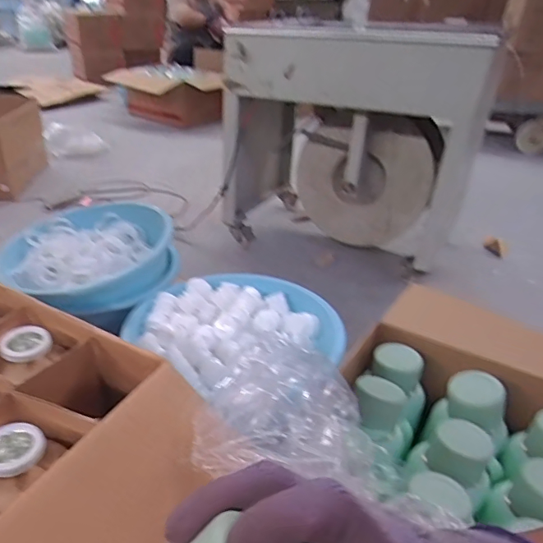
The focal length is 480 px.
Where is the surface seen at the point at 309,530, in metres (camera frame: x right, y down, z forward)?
(0.013, 0.091, 0.164)

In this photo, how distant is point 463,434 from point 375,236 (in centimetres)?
121.3

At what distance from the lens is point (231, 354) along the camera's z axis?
0.844 metres

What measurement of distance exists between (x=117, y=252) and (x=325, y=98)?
3.064 feet

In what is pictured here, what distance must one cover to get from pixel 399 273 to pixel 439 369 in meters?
0.835

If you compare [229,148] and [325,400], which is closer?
[325,400]

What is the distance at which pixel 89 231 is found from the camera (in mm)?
1053

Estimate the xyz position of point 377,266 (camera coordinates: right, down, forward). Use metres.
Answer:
(0.376, -0.011, 1.833)

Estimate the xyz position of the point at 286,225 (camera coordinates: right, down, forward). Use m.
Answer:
(0.058, -0.200, 2.241)

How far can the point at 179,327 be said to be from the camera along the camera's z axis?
2.689 ft

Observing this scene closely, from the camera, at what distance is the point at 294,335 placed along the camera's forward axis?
33.82 inches

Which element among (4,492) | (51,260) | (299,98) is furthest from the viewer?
(299,98)

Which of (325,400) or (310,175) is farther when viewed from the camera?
(310,175)

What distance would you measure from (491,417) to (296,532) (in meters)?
0.772

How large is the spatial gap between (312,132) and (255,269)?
20.56 inches

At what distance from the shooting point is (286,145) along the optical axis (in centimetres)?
213.6

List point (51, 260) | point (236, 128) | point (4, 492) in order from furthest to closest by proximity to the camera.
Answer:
1. point (236, 128)
2. point (51, 260)
3. point (4, 492)

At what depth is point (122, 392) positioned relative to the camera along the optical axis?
62.1 centimetres

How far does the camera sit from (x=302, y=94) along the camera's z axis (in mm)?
1668

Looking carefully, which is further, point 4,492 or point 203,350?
point 203,350

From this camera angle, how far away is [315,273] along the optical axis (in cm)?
179.8

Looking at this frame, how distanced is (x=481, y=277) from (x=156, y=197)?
147.0 centimetres

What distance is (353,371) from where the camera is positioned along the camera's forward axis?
0.926 m
